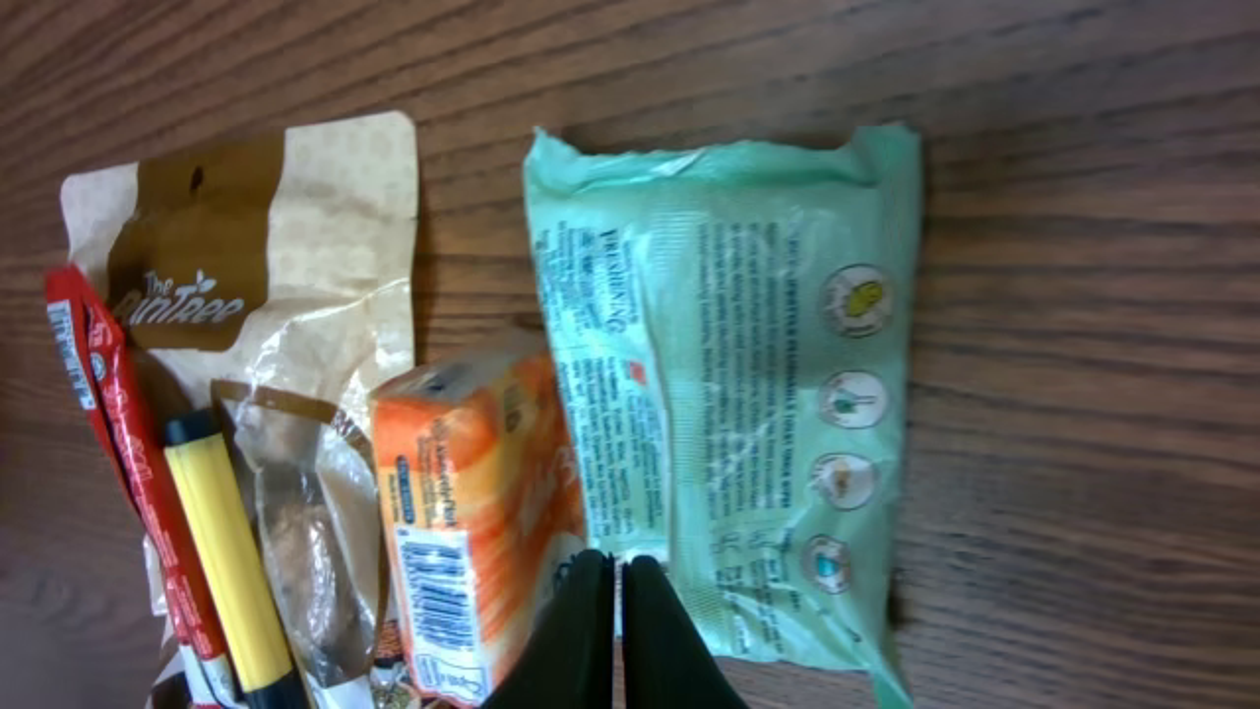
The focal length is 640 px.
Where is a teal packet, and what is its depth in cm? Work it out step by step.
Location: (723, 253)
Edge pixels: (569, 417), (902, 417)
Size in the image = 902 − 569 = 333 px
Physical size ≈ 6.5 cm
Depth = focal length × physical size ÷ size in the image = 640 × 6.5 ÷ 333 = 12.5 cm
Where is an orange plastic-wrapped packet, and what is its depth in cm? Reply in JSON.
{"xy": [479, 483], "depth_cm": 12.1}
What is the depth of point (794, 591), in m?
0.14
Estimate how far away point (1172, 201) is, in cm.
10.8
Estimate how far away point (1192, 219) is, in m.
0.11
